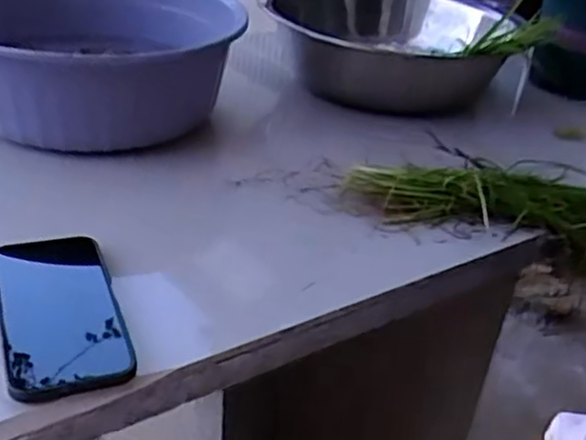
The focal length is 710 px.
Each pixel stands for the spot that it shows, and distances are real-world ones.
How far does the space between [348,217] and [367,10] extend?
547mm

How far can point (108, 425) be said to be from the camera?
448 millimetres

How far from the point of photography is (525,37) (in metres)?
0.851

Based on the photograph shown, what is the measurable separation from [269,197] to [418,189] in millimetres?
140

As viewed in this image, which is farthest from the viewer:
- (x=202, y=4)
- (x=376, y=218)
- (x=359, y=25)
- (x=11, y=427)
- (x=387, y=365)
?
(x=359, y=25)

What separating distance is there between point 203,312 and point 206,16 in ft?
1.207

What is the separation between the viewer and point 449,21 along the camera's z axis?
1.040 m

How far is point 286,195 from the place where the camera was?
2.192 feet

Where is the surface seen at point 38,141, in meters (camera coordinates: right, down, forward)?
(-0.243, -0.075, 0.686)

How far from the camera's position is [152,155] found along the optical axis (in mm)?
706

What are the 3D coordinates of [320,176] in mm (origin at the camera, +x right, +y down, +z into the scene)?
(27, -42, 692)

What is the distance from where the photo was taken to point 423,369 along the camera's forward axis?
3.263 feet

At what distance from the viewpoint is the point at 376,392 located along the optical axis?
1002mm

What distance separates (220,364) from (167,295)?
0.775 ft

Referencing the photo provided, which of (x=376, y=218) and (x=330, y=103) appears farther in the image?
(x=330, y=103)

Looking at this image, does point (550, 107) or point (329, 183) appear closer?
point (329, 183)

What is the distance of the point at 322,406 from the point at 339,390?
3.7 centimetres

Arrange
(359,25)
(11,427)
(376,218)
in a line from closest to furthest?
(11,427)
(376,218)
(359,25)

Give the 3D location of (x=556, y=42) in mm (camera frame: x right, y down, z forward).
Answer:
(339, -228, 918)

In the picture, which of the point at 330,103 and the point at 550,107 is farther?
the point at 550,107

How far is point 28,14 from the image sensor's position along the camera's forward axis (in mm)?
875

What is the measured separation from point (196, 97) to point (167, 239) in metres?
0.162

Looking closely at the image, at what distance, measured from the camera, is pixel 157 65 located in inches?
26.49
